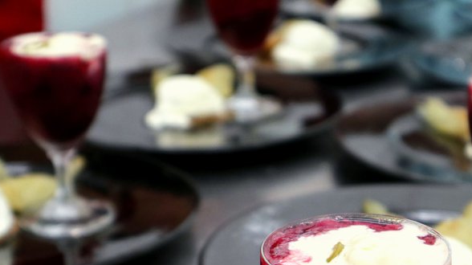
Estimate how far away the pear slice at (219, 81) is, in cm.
132.6
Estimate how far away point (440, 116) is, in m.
1.19
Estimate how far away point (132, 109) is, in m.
1.23
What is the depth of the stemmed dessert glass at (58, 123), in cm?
103.5
